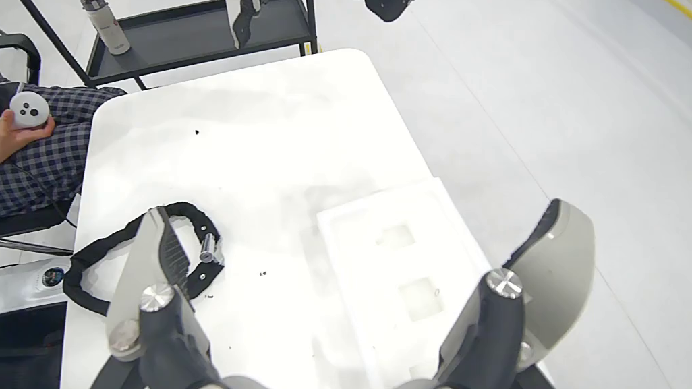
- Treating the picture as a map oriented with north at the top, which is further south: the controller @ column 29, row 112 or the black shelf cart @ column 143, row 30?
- The controller
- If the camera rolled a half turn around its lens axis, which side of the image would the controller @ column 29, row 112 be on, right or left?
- Right
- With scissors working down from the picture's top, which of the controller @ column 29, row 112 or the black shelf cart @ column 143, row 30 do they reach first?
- The black shelf cart
